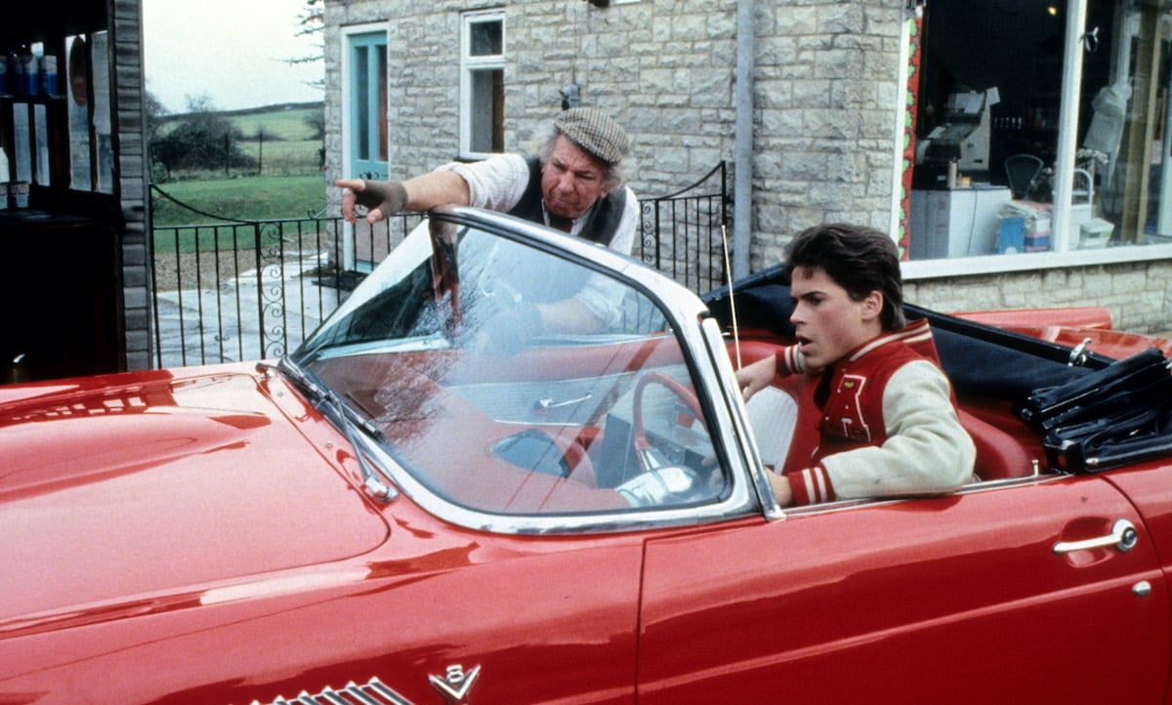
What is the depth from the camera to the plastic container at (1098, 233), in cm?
953.9
